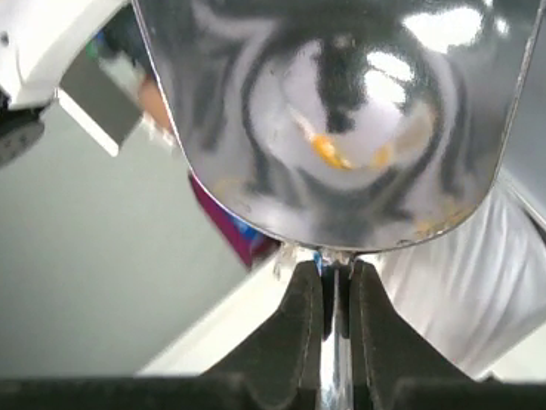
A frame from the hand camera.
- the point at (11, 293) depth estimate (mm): 3038
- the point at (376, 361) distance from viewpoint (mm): 81
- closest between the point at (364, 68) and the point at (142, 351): point at (364, 68)
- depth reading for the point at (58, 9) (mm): 409
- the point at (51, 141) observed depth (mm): 2982
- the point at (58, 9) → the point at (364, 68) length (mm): 371
